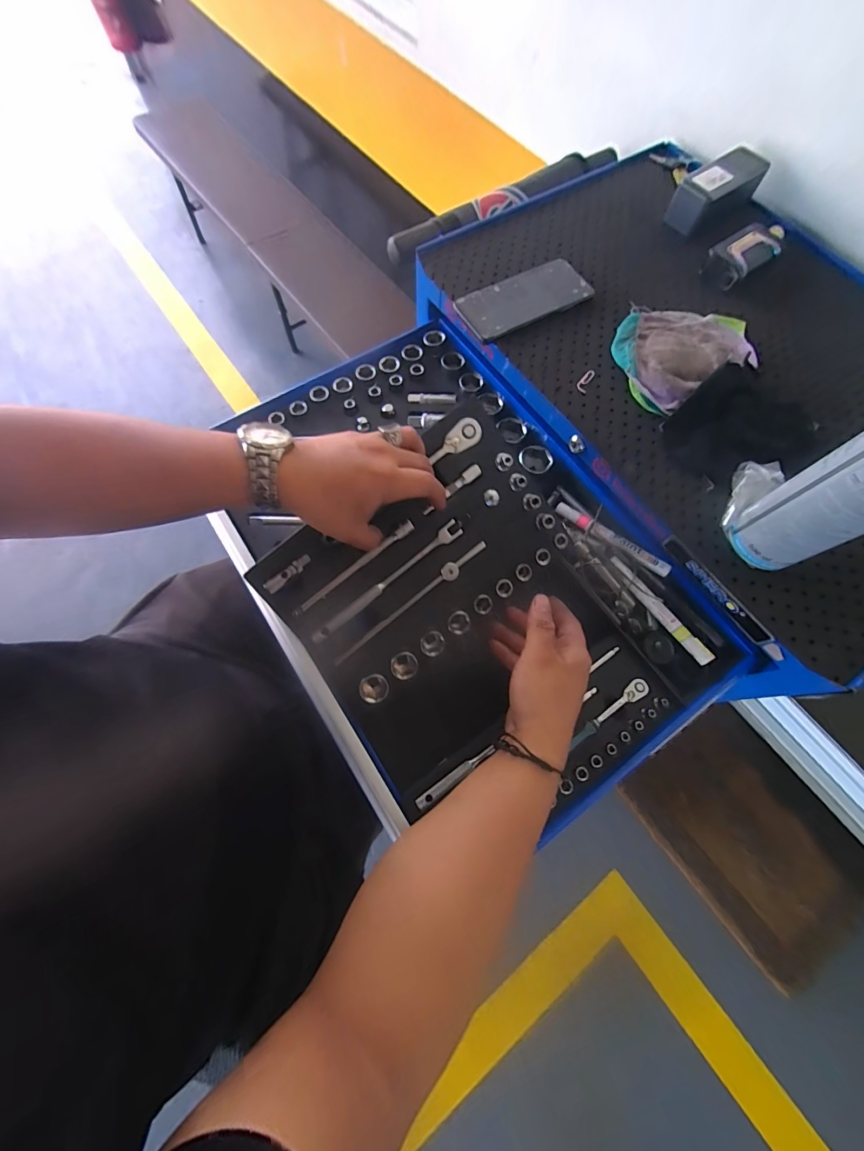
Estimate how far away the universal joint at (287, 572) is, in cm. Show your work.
Edge pixels: (266, 590), (310, 557)
Actual span ≈ 5.3 cm
Span in pixels = √((310 − 266)² + (590 − 557)²) = 55 px
Focal length ≈ 410 px
Distance = focal length × actual span ÷ span in pixels = 410 × 5.3 ÷ 55 = 39.5 cm
